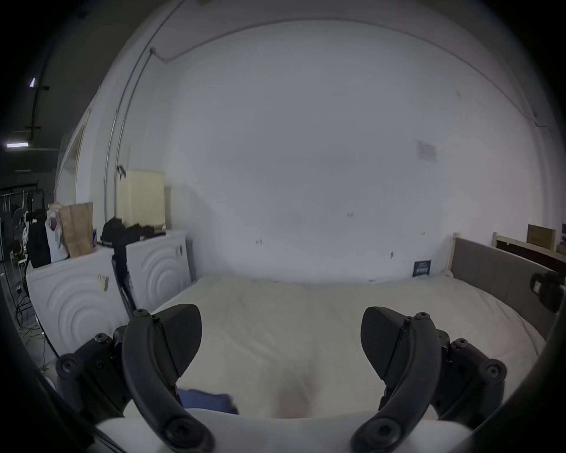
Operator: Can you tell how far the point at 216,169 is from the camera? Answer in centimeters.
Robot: about 120.3cm
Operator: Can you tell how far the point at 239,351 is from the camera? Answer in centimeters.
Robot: about 48.6cm
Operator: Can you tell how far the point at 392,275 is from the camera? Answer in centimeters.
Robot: about 106.0cm
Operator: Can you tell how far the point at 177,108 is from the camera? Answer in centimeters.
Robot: about 120.3cm
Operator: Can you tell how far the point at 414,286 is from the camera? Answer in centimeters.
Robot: about 86.1cm
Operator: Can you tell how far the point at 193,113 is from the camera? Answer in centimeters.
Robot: about 117.8cm
